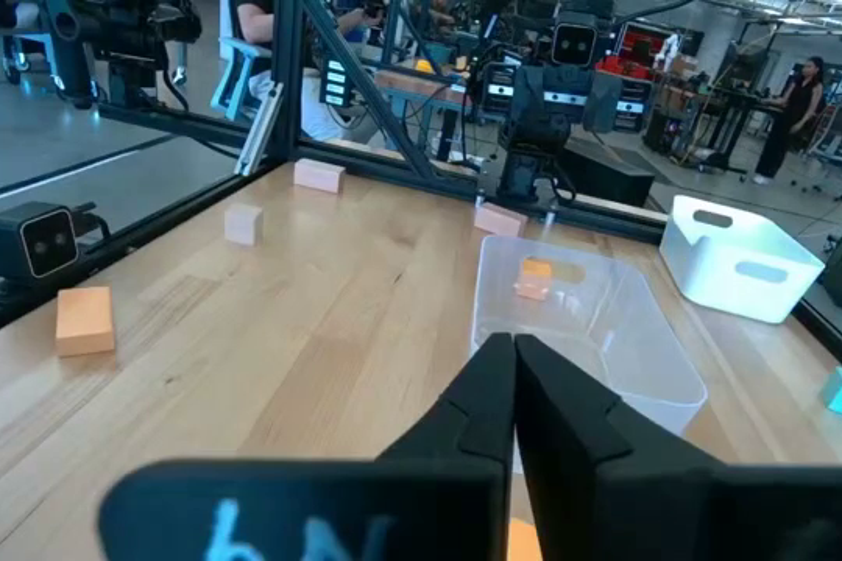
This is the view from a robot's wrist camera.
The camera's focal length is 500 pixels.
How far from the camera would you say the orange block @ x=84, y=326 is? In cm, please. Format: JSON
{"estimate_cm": 32.4}
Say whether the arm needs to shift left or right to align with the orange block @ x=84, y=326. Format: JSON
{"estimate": "left"}
